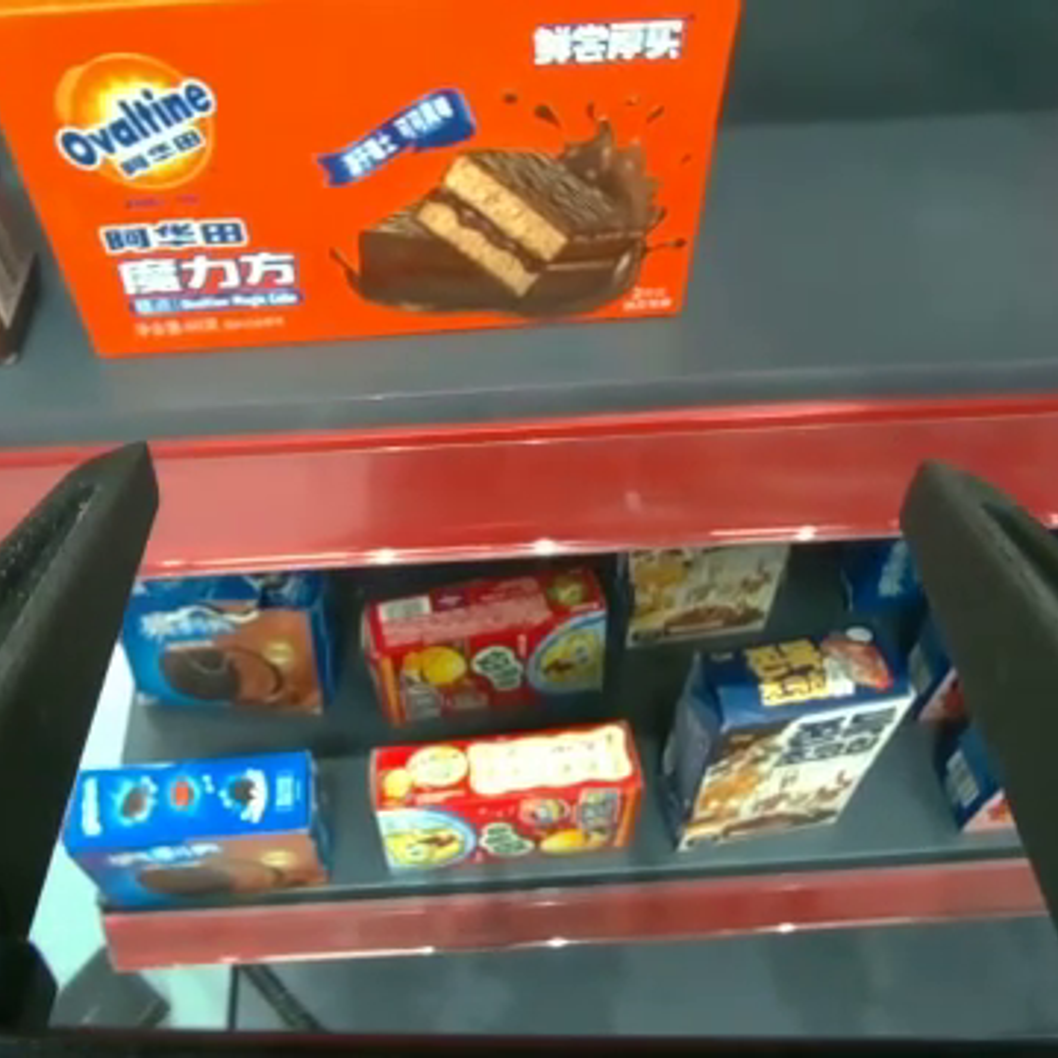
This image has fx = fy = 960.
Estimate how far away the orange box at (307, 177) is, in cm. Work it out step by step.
Physical size ≈ 16.4 cm
Opposite edges: (24, 177), (703, 177)
Size in pixels = 703 - 24 = 679 px
Depth = focal length · physical size / size in pixels = 960 · 16.4 / 679 = 23.2 cm
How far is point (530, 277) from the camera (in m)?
0.254
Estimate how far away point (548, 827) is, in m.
0.528
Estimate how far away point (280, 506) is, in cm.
25.6
